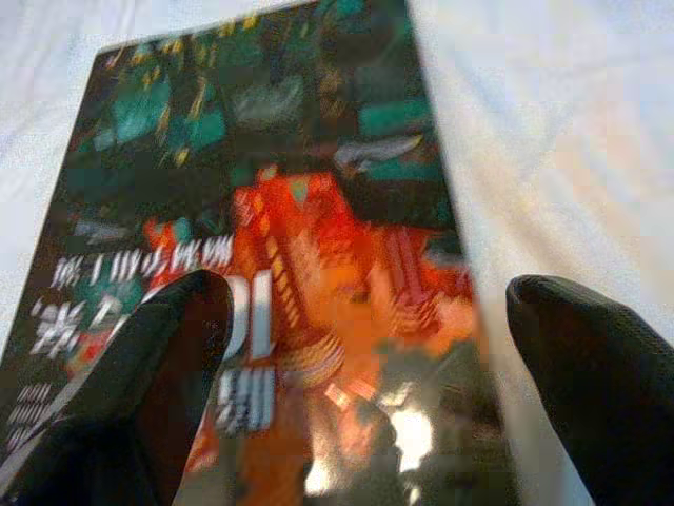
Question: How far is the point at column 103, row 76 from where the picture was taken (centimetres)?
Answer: It's roughly 19.8 centimetres from the lens.

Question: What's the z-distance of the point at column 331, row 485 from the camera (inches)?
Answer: Its depth is about 4.0 inches.

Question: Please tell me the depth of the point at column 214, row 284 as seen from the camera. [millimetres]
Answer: Approximately 94 millimetres.

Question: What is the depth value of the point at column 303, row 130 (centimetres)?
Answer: 15.1 centimetres, roughly.

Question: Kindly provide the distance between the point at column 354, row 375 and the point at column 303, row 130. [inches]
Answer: About 3.4 inches, straight-line.

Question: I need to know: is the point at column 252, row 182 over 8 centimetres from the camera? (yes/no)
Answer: yes

